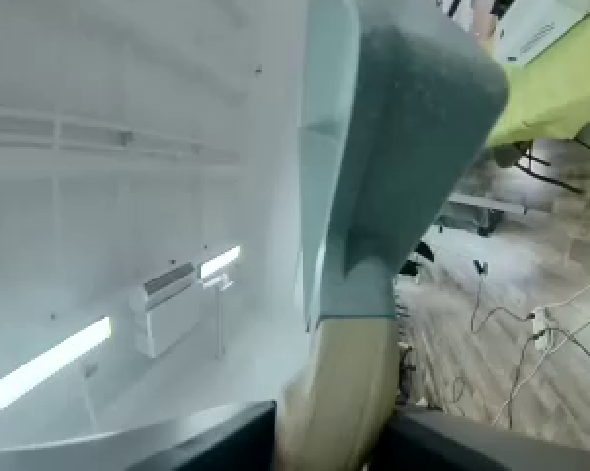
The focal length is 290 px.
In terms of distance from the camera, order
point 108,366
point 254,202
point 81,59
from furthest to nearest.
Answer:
point 254,202 > point 108,366 > point 81,59

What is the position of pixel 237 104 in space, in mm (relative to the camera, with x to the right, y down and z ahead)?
(-1080, -2421, 5250)

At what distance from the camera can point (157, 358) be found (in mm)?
3514

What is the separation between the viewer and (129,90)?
9.706 ft

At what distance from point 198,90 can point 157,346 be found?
3.547 meters

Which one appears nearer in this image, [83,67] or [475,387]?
[475,387]

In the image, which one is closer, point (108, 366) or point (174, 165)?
point (108, 366)

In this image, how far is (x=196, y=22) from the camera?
12.266ft

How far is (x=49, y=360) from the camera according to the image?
1.574m

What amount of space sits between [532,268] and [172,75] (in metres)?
4.369

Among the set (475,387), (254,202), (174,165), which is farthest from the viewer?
(254,202)

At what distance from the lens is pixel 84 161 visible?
2.483 metres

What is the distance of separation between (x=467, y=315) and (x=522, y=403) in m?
1.155

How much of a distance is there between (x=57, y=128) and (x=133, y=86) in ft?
3.874

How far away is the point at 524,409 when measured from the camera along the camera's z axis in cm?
117.6

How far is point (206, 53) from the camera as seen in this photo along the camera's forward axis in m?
4.115

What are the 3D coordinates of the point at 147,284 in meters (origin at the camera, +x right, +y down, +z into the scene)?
(-1.441, 0.460, 2.718)

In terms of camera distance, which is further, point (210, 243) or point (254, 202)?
point (254, 202)

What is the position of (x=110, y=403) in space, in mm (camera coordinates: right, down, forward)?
(-2067, 1808, 2707)

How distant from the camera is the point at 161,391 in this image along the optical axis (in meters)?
3.417

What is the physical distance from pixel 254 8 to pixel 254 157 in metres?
2.813

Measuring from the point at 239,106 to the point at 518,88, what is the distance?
5404mm

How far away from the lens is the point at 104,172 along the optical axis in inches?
109.03
